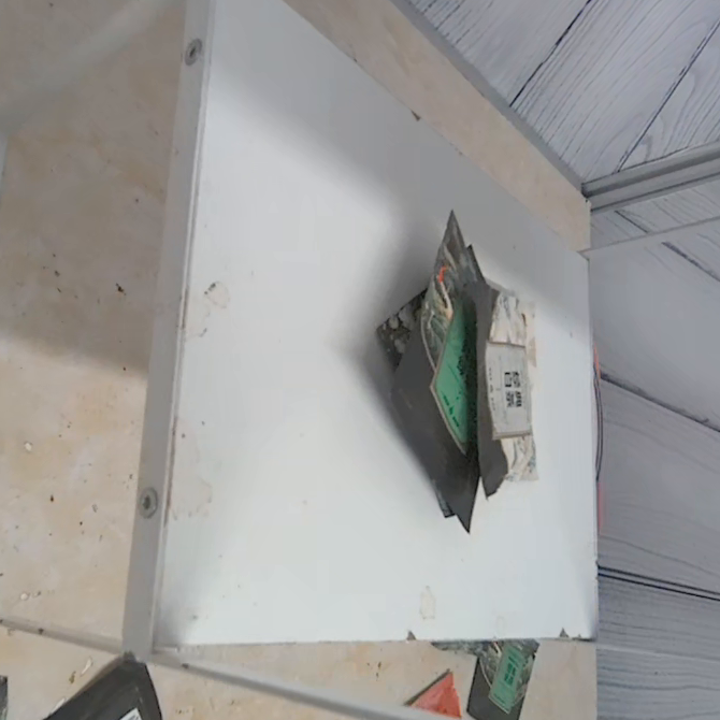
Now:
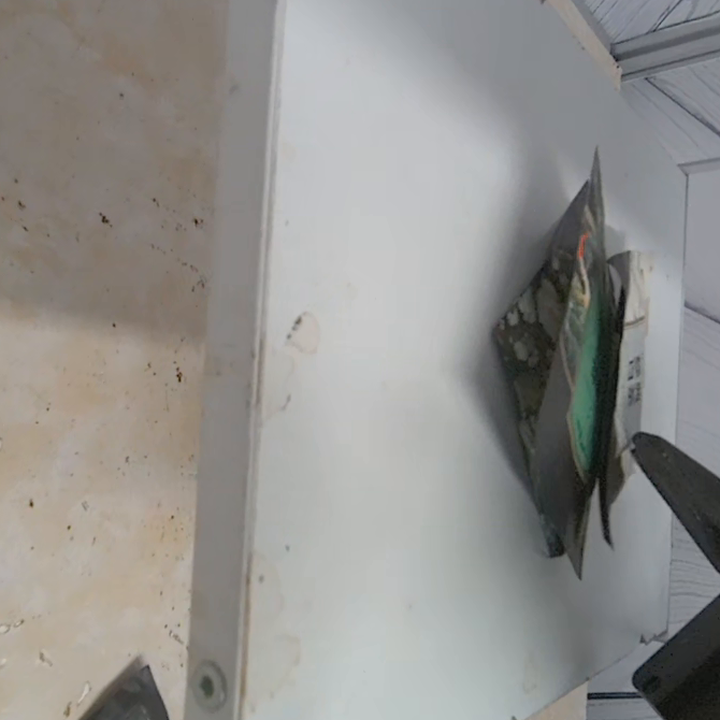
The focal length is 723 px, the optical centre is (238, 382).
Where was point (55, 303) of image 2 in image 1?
[78, 346]
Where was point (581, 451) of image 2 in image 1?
[455, 425]
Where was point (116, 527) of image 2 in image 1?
[119, 531]
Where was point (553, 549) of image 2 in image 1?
[445, 511]
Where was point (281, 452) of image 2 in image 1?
[199, 363]
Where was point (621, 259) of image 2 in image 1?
[486, 292]
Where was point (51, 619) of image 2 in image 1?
[62, 597]
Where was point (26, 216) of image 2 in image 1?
[59, 280]
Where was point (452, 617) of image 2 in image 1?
[343, 524]
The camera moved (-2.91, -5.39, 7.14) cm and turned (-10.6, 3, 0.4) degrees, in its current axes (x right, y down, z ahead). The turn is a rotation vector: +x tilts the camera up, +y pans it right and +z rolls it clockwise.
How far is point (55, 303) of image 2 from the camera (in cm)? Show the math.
In image 1: (78, 346)
Lens distortion: small
Corrected for the turn = (78, 346) rotated by (10.6, -3, -0.4) degrees = (32, 209)
Disparity in y = 209 - 303 = -94 px
Pixels from centre = 209 - 382 = -173 px
Depth = (focal length * move down - pixels from centre * move ahead) / disparity = (723 * (-5.39) - (-173) * 7.14) / (-94) = (-3896.97 - (-1235.22)) / (-94) = -2661.75 / (-94) = 28.3 cm
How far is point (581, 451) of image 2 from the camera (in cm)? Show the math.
In image 1: (455, 425)
Lens distortion: small
Corrected for the turn = (455, 425) rotated by (10.6, -3, -0.4) degrees = (415, 290)
Disparity in x = 415 - 581 = -166 px
Pixels from centre = 415 - 238 = 177 px
Depth = (focal length * move right - pixels from centre * move ahead) / disparity = (723 * (-2.91) - 177 * 7.14) / (-166) = (-2103.93 - 1263.78) / (-166) = -3367.71 / (-166) = 20.3 cm
